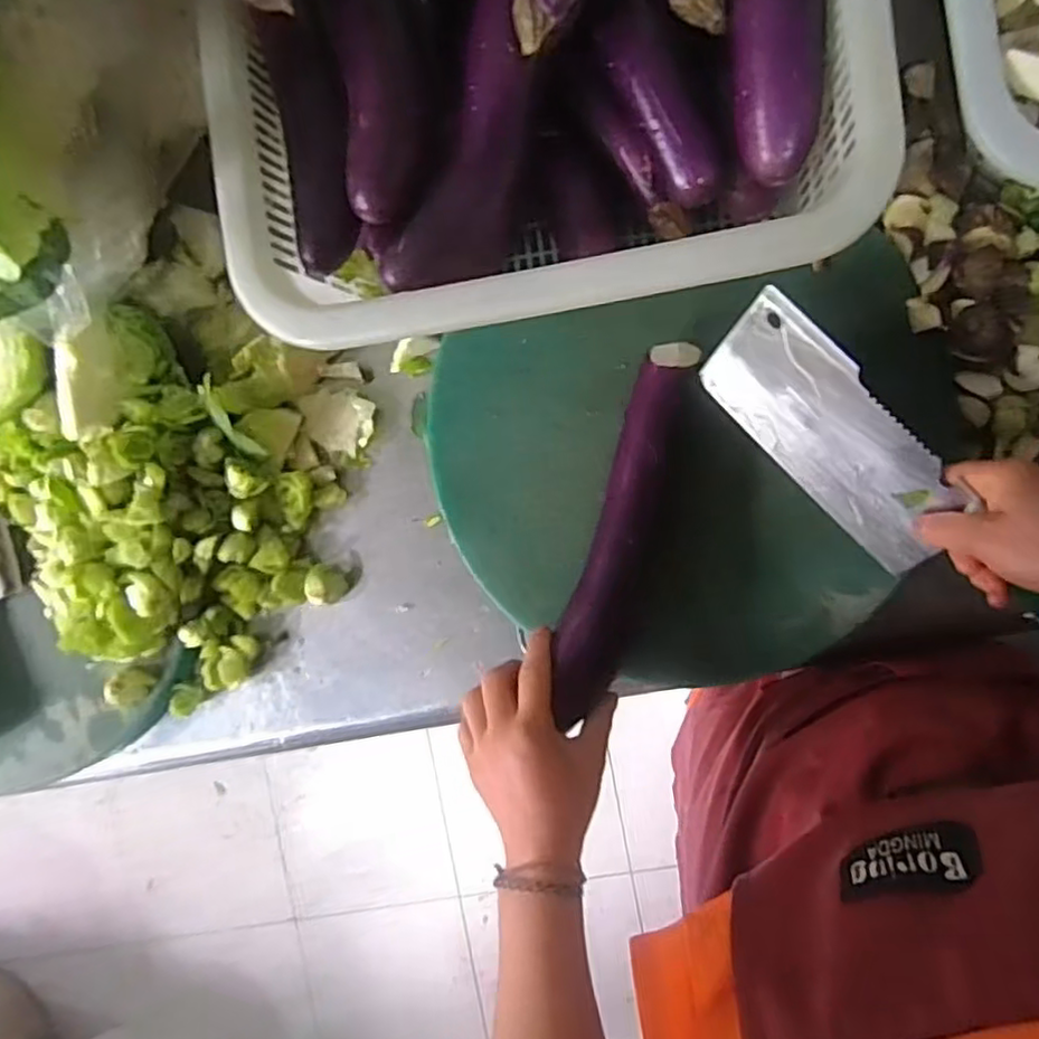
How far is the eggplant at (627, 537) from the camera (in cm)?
50.1
